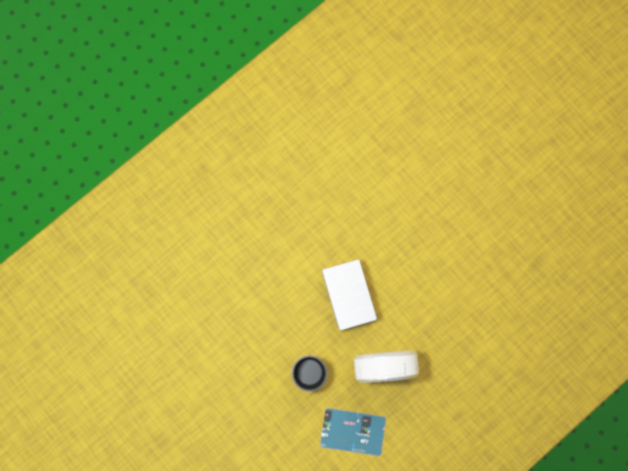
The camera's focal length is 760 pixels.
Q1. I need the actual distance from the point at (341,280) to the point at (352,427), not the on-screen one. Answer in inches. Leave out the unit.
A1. 8.1

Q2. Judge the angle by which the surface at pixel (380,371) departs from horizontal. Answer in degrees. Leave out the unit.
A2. 18

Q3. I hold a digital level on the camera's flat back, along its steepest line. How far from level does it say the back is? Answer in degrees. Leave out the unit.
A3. 8

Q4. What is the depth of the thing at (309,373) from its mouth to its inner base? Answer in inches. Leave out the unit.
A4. 1.4

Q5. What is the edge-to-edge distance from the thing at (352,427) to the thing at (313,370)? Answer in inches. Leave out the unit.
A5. 1.4

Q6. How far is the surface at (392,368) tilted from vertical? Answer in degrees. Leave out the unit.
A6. 86

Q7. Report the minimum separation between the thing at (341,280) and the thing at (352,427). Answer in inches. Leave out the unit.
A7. 4.3

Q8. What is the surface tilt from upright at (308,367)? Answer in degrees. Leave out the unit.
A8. 89

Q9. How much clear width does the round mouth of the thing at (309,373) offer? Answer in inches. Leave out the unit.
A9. 1.8

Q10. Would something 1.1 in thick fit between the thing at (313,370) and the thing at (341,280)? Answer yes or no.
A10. Yes.

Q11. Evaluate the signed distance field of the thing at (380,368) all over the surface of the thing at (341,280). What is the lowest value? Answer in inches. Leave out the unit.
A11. 1.6

